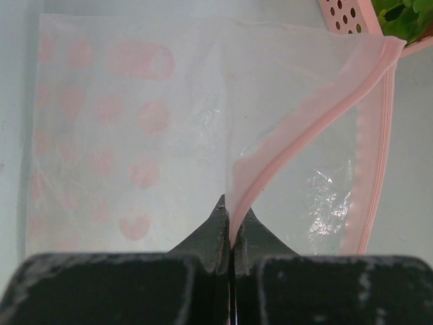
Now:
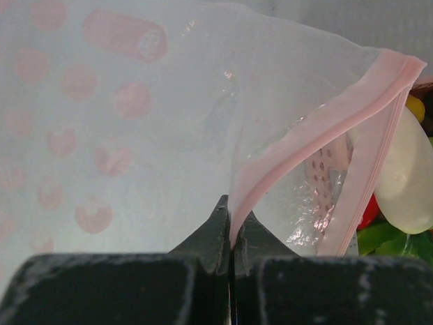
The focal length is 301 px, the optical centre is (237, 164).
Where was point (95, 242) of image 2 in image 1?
hidden
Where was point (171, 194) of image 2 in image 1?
hidden
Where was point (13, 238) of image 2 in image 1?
hidden
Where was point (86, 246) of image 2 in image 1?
hidden
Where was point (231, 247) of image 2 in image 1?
on the gripper
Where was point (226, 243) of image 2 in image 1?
on the gripper
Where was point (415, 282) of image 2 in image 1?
on the gripper
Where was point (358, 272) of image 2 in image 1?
on the gripper
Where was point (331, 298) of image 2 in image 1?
on the gripper
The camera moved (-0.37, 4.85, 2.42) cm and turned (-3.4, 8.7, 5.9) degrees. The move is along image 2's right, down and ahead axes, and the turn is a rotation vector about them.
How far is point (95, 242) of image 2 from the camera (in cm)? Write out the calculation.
Match in image 1: hidden, so can't triangulate
Depth ≈ 27.4 cm
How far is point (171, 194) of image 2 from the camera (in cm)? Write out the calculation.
Match in image 1: hidden, so can't triangulate
Depth ≈ 29.4 cm
